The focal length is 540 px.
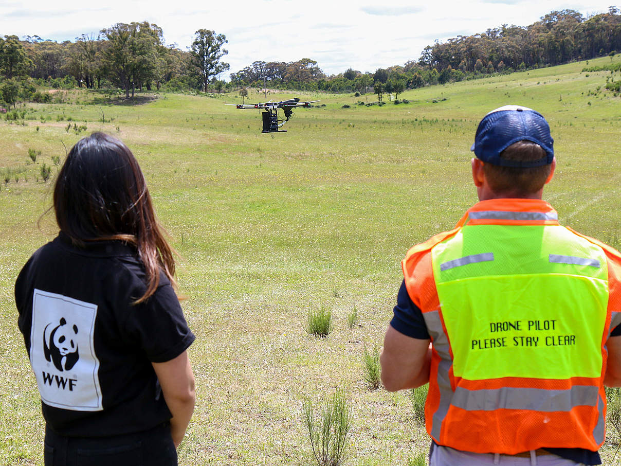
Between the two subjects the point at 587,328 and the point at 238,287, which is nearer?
the point at 587,328

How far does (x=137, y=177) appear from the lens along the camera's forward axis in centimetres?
199

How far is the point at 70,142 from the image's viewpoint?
2500 cm

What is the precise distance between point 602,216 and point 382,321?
417 inches

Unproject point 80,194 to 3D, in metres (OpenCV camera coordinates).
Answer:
(-0.81, -0.14, 1.89)

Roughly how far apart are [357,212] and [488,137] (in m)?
14.9

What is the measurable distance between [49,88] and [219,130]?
39776 mm

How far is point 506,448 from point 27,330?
175cm

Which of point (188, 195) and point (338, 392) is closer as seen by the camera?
point (338, 392)

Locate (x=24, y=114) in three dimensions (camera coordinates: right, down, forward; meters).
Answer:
(-18.23, -7.52, 34.41)

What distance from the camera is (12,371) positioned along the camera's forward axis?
5.50m

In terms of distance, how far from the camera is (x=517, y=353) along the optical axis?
1.73 metres

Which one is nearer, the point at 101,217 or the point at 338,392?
the point at 101,217

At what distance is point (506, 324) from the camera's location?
172cm

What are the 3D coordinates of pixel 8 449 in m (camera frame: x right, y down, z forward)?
(-2.20, 1.58, 3.94)

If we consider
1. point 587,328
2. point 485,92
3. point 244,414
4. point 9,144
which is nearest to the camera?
point 587,328

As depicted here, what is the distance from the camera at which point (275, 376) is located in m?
5.38

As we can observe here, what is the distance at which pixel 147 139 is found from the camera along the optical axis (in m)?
28.7

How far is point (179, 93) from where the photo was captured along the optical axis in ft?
234

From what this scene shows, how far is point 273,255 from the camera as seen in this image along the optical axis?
40.0 feet

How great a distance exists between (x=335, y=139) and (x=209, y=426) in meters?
30.6

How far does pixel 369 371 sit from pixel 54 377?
11.7 ft

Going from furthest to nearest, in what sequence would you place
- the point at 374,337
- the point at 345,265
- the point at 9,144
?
the point at 9,144 > the point at 345,265 > the point at 374,337
